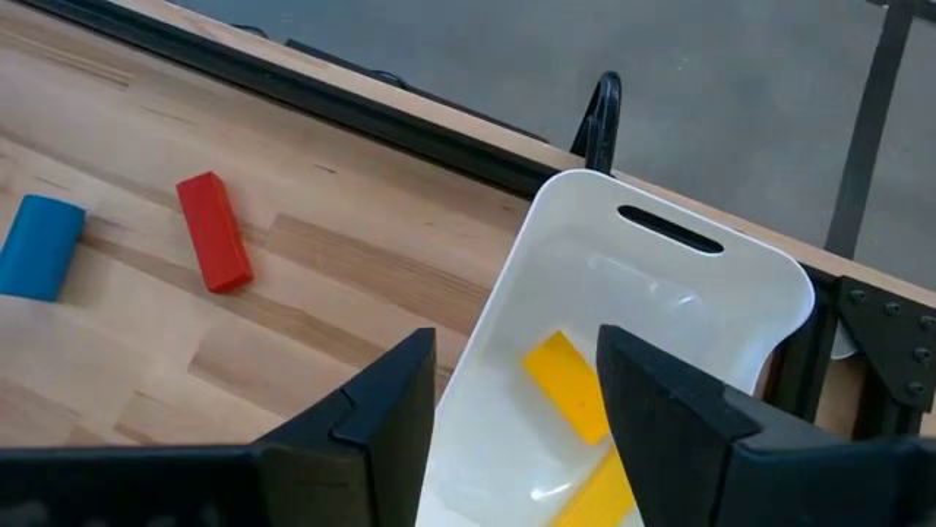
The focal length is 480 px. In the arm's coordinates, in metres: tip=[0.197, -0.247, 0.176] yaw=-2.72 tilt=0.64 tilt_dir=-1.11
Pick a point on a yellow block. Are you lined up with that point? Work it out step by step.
Yellow block: pixel (560, 371)
Where the gripper would land if it went straight down: (501, 379)
Error right in the image ≈ 0.035 m
Error up in the image ≈ 0.004 m
Image right, in the arm's axes = (cos(yaw), sin(yaw)) = (cos(-2.72), sin(-2.72)) = (-0.912, -0.409)
Image up, in the arm's axes = (-sin(yaw), cos(yaw)) = (0.409, -0.912)
Move = error right · image right + error up · image up = 0.035 · (-0.912, -0.409) + 0.004 · (0.409, -0.912) = (-0.030, -0.018) m
Target = tip + move = (0.197, -0.247) + (-0.030, -0.018) = (0.167, -0.265) m
Length of the move = √((-0.030)² + (-0.018)²) = 0.035 m
Lined up (within 0.02 m)? 0.035 ≥ 0.02, so no
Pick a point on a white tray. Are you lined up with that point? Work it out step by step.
White tray: pixel (595, 271)
Where the gripper would land if it went straight down: (501, 379)
Error right in the image ≈ 0.061 m
Error up in the image ≈ 0.068 m
Image right, in the arm's axes = (cos(yaw), sin(yaw)) = (cos(-2.72), sin(-2.72)) = (-0.912, -0.409)
Image up, in the arm's axes = (-sin(yaw), cos(yaw)) = (0.409, -0.912)
Move = error right · image right + error up · image up = 0.061 · (-0.912, -0.409) + 0.068 · (0.409, -0.912) = (-0.028, -0.087) m
Target = tip + move = (0.197, -0.247) + (-0.028, -0.087) = (0.169, -0.334) m
Length of the move = √((-0.028)² + (-0.087)²) = 0.091 m
Lined up (within 0.02 m)? 0.091 ≥ 0.02, so no
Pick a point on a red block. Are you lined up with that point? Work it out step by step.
Red block: pixel (225, 271)
Where the gripper would land if it went straight down: (501, 379)
Error right in the image ≈ -0.171 m
Error up in the image ≈ 0.065 m
Image right, in the arm's axes = (cos(yaw), sin(yaw)) = (cos(-2.72), sin(-2.72)) = (-0.912, -0.409)
Image up, in the arm's axes = (-sin(yaw), cos(yaw)) = (0.409, -0.912)
Move = error right · image right + error up · image up = -0.171 · (-0.912, -0.409) + 0.065 · (0.409, -0.912) = (0.183, 0.011) m
Target = tip + move = (0.197, -0.247) + (0.183, 0.011) = (0.380, -0.236) m
Length of the move = √(0.183² + 0.011²) = 0.183 m
Lined up (within 0.02 m)? 0.183 ≥ 0.02, so no
